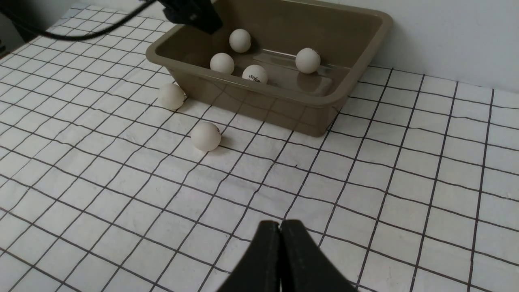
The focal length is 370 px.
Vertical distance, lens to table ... 0.365 m.
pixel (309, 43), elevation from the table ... 0.034 m.
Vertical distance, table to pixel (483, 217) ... 0.000 m.
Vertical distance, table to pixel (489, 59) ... 0.044 m.
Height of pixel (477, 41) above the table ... 0.068 m.
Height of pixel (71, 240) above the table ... 0.000 m.
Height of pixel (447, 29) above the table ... 0.080 m.
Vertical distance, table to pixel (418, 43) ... 0.052 m.
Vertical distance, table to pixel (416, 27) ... 0.076 m.
